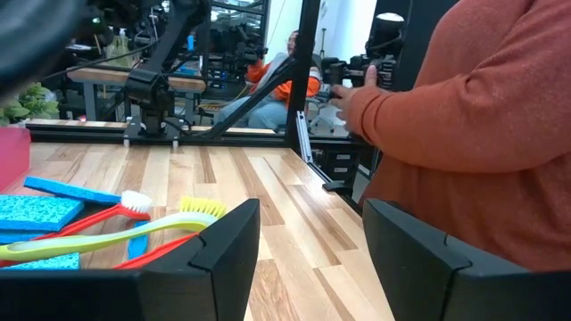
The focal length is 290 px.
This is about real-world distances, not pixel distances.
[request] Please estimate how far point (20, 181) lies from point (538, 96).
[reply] 71.7 cm.
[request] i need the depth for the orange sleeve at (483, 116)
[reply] 32.7 cm.
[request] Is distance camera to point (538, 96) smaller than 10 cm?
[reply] Nope.
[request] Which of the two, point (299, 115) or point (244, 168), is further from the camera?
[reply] Point (299, 115).
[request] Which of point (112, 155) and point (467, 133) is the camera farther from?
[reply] Point (112, 155).
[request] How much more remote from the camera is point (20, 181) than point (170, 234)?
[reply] 7.3 cm.
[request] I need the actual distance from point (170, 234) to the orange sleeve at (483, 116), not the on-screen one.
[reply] 41.2 cm.
